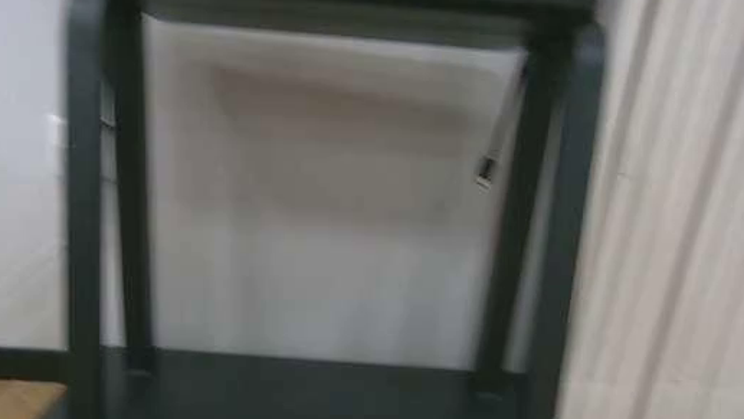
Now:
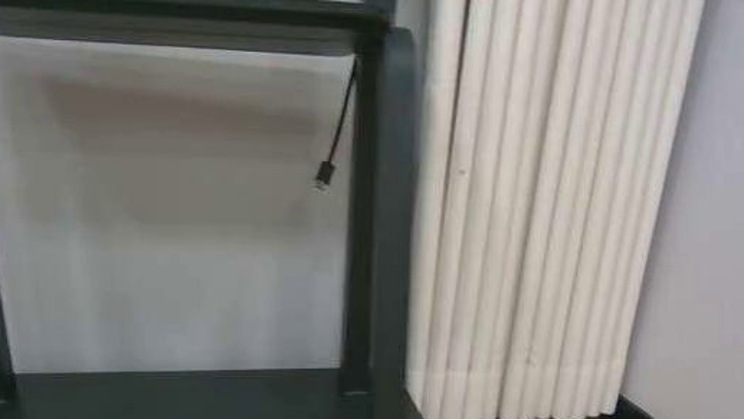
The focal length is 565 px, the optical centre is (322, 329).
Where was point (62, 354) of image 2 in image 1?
[198, 334]
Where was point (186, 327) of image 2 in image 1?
[317, 316]
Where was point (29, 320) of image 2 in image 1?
[171, 298]
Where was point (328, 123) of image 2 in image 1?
[487, 119]
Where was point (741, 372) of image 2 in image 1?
out of view
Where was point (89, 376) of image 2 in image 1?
[224, 357]
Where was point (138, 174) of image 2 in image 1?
[289, 164]
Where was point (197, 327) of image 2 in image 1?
[328, 317]
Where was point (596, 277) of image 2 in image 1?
out of view
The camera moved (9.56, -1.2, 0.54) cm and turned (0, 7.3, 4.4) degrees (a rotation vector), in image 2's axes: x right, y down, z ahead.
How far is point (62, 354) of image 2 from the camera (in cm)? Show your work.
Match in image 1: (198, 334)
Lens distortion: small
With the camera's turn undone = (198, 334) rotated by (0, -7.3, -4.4) degrees = (121, 347)
Parallax in x = 121 - 62 = 59 px
Pixels from centre = 121 - 322 = -201 px
Depth = (focal length * move right - pixels from centre * move ahead) / parallax = (565 * 9.56 - (-201) * 0.54) / 59 = (5401.4 - (-108.54)) / 59 = 5509.94 / 59 = 93.4 cm
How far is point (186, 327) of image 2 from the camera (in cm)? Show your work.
Match in image 1: (317, 316)
Lens distortion: small
With the camera's turn undone = (317, 316) rotated by (0, -7.3, -4.4) degrees = (244, 319)
Parallax in x = 244 - 186 = 58 px
Pixels from centre = 244 - 322 = -78 px
Depth = (focal length * move right - pixels from centre * move ahead) / parallax = (565 * 9.56 - (-78) * 0.54) / 58 = (5401.4 - (-42.12)) / 58 = 5443.52 / 58 = 93.9 cm
